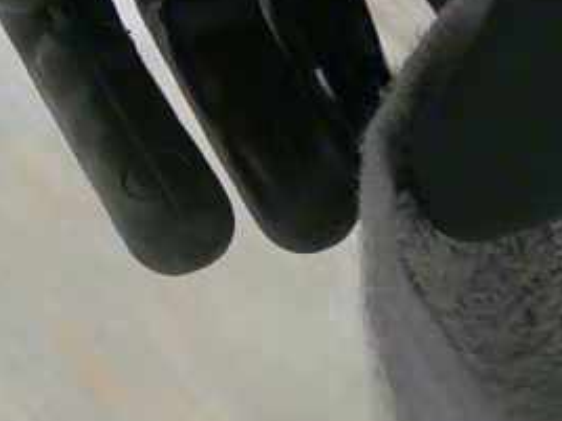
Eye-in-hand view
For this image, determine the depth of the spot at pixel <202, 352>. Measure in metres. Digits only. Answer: 0.60
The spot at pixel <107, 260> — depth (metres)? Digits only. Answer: 0.63
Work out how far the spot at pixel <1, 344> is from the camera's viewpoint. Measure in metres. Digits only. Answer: 0.62
